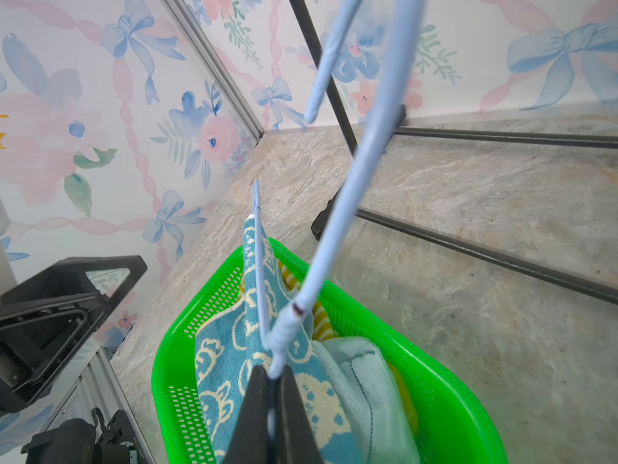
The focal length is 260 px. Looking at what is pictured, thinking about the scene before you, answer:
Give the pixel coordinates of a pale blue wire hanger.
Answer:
[315, 273]

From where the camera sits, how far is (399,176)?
1.599 feet

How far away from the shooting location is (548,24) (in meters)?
0.385

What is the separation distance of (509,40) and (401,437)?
1.661ft

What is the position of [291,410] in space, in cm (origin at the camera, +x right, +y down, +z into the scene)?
(-0.5, 4.6, 7.1)

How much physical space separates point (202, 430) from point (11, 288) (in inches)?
10.43

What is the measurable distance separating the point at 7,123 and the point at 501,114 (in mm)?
870

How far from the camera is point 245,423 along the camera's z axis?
66 mm

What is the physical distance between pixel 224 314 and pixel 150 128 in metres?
0.509

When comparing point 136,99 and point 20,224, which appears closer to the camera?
point 20,224

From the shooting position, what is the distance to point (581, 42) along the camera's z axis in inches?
15.26

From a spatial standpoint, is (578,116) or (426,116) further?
(426,116)

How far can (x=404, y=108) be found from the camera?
1.856 feet

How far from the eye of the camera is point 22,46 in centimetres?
40.7

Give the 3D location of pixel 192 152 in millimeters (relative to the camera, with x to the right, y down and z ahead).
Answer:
(-332, -208, 697)

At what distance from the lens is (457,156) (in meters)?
0.458

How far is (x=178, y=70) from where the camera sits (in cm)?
62.8

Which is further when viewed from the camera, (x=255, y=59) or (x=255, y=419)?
(x=255, y=59)
